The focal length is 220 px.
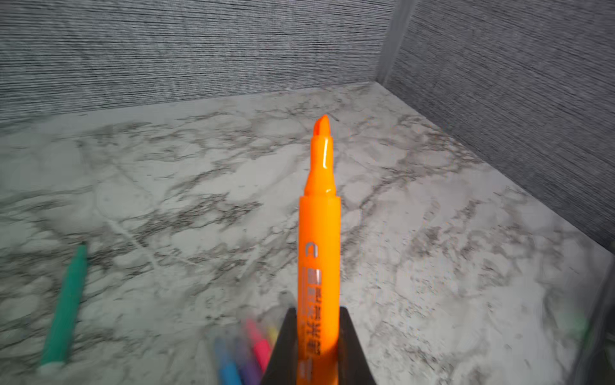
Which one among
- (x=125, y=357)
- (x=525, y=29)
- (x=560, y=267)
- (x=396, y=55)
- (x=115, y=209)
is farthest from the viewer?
(x=396, y=55)

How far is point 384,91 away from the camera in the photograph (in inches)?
27.49

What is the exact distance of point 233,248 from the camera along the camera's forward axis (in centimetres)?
28.3

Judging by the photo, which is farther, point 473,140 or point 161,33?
point 473,140

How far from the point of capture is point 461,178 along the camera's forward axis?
0.477m

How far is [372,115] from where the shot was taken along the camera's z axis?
585 millimetres

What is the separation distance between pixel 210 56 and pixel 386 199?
0.484 meters

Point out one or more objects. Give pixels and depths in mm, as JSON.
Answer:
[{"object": "orange pen", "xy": [319, 249], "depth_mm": 73}]

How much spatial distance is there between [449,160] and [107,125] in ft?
2.315

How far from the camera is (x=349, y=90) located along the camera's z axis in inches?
25.98

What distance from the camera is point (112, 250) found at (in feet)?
0.835

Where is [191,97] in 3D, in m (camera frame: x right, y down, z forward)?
(-0.293, -0.219, 0.509)

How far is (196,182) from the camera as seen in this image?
1.110ft

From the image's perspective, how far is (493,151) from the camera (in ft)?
1.917

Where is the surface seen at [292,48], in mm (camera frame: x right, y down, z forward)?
(-59, -368, 572)

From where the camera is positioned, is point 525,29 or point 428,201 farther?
point 525,29

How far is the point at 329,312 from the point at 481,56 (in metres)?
0.736

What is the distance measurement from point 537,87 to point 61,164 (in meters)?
0.914
